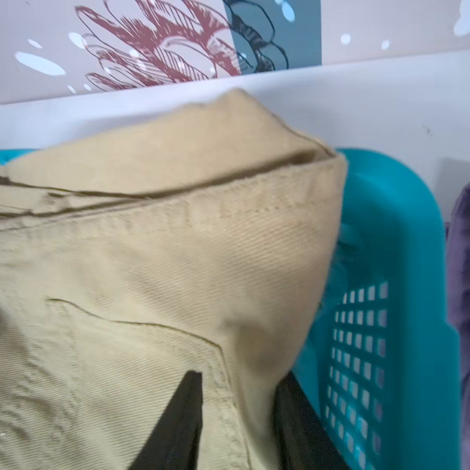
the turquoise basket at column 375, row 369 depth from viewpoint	0.119 m
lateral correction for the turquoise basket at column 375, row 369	right
